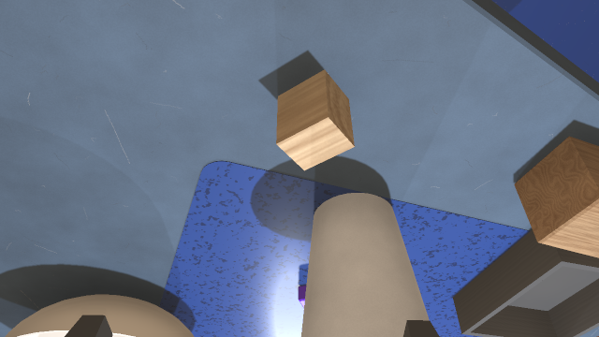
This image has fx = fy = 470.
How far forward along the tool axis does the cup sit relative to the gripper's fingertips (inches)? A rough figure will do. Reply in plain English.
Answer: The approach depth from the fingertips to the cup is about 5 inches.
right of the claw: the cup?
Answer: Yes
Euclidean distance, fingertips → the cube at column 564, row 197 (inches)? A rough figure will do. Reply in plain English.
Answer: From the fingertips, the distance to the cube at column 564, row 197 comes to 10 inches.
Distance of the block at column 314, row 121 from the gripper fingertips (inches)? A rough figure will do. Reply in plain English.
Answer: Right now, the block at column 314, row 121 is 6 inches from the gripper tips.
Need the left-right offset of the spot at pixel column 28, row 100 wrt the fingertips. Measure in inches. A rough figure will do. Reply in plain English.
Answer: Taken left-right from the claw, the spot at pixel column 28, row 100 is located 6 inches to the left.
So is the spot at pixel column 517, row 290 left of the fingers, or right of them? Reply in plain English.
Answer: To line up with the spot at pixel column 517, row 290, the gripper must shift right.
